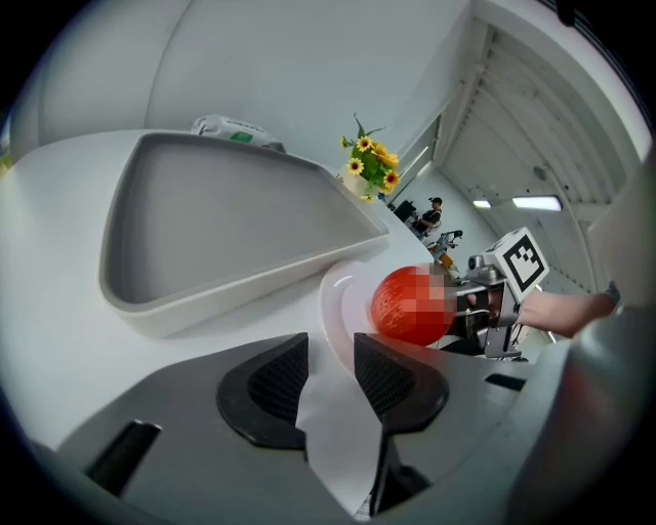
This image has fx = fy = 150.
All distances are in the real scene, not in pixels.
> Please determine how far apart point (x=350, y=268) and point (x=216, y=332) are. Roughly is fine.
About 14cm.
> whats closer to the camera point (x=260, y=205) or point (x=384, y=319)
Point (x=384, y=319).
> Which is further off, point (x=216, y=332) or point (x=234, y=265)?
Point (x=234, y=265).
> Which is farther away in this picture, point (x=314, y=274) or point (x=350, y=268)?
Point (x=350, y=268).
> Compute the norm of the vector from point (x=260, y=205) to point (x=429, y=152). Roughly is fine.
About 443cm.
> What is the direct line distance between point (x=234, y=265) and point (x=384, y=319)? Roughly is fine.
About 13cm.
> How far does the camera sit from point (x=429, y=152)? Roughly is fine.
About 287cm.
